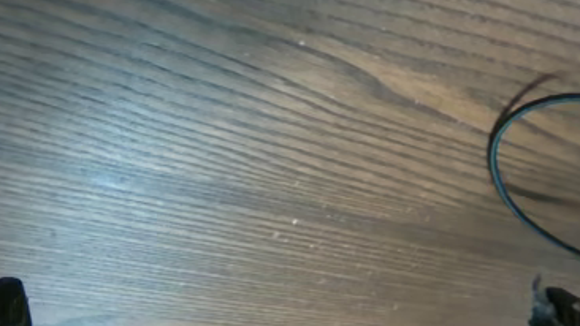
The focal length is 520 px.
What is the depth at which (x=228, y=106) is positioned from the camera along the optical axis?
18.5 cm

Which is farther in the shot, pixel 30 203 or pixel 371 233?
pixel 371 233

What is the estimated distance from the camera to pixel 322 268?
25.6cm

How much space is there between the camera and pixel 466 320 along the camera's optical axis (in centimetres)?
31.5

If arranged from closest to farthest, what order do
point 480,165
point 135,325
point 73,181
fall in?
point 73,181 → point 480,165 → point 135,325

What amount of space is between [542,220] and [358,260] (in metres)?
0.098

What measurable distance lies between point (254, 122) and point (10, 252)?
0.115 meters

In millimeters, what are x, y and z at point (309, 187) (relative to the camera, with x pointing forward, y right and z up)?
(219, 8, -10)

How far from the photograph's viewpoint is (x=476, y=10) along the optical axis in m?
0.179

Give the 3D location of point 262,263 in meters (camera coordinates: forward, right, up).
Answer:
(0.245, -0.013, -0.047)

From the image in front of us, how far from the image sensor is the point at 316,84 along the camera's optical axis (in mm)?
186

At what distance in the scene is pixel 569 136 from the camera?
23.0 centimetres

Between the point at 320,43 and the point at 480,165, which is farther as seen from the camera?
the point at 480,165

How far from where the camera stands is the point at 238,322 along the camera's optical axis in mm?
272

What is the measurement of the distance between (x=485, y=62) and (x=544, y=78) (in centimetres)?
3.0

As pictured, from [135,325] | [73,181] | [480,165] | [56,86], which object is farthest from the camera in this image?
[135,325]

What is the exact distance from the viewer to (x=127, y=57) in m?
0.166

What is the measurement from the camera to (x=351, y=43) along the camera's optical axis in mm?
178

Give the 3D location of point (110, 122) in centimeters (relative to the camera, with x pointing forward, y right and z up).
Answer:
(18.0, -6.3, 1.4)

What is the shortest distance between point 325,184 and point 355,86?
0.048 meters

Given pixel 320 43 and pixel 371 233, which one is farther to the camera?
pixel 371 233

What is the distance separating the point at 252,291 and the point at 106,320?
0.071 metres

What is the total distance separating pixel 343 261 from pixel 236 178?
0.261ft
